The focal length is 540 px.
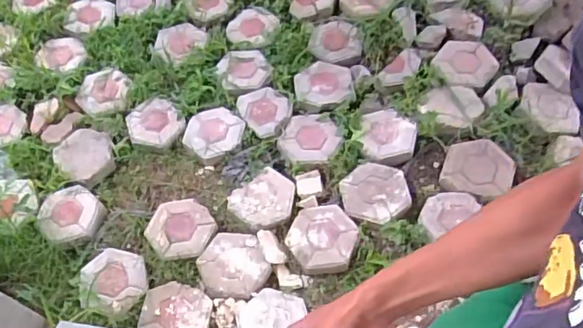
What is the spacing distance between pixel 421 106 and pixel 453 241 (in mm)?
1290

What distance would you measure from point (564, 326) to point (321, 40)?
5.750ft

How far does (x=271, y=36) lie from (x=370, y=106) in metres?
0.465

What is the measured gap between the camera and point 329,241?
1562 mm

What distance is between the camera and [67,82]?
6.154ft

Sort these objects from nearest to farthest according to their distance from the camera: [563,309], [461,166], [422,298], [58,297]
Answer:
1. [563,309]
2. [422,298]
3. [58,297]
4. [461,166]

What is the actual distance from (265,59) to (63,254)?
0.947 metres

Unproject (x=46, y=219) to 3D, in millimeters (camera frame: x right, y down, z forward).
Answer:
(-761, 172, 1620)

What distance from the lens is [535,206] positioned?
0.475 m

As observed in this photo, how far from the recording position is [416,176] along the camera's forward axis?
1.682 metres

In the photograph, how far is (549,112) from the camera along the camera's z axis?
172.1cm

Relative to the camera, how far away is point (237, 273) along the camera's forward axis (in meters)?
1.519

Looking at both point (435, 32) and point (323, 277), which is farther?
point (435, 32)

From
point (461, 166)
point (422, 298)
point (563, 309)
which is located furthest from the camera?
point (461, 166)

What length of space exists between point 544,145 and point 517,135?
0.083 m

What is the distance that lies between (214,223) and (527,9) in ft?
4.372

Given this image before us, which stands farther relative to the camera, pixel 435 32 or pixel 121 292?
pixel 435 32

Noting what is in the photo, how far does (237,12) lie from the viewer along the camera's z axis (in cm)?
206.7

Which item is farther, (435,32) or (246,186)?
(435,32)

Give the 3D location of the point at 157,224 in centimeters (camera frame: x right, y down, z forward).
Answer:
(-40.4, 18.2, 158.9)

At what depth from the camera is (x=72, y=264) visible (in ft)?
5.056

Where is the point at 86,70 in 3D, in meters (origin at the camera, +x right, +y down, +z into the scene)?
(-0.739, -0.338, 1.915)

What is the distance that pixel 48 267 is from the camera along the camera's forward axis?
1497 millimetres
